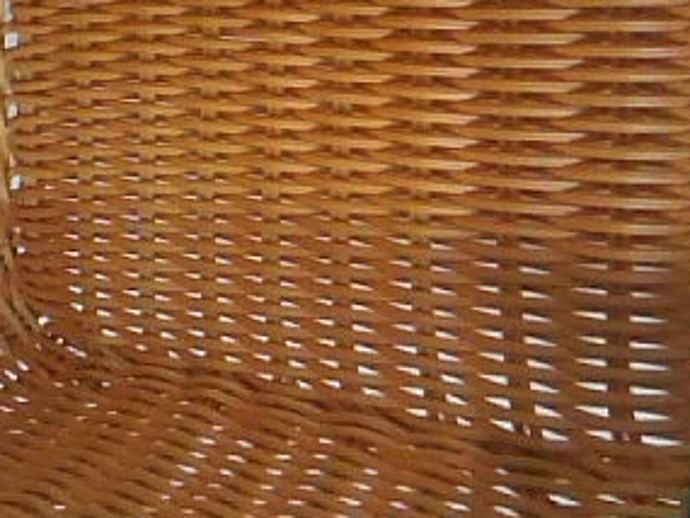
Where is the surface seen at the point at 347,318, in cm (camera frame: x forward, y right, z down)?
(34.5, 0.1, 1.6)

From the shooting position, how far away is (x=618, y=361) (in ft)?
0.991

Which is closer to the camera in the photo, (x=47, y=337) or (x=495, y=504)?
(x=495, y=504)

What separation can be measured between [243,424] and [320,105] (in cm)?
9.0

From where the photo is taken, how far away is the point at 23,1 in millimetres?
385

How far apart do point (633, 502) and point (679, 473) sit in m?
0.013

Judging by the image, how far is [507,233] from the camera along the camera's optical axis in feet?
1.027

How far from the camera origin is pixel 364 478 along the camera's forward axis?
320mm

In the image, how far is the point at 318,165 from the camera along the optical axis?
34.4cm

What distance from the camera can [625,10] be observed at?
0.933 ft

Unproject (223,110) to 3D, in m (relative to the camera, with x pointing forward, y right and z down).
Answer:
(0.360, -0.035, -0.044)

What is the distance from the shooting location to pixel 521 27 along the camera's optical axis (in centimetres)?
30.1

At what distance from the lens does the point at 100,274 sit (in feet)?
1.285

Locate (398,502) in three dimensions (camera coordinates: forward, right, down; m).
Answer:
(0.311, 0.013, 0.059)

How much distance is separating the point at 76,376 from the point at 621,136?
18.2 centimetres

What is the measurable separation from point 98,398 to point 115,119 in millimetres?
85

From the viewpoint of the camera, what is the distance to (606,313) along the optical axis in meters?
0.302

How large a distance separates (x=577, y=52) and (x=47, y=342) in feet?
0.642

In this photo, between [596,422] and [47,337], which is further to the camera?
[47,337]

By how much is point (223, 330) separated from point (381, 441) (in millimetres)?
64
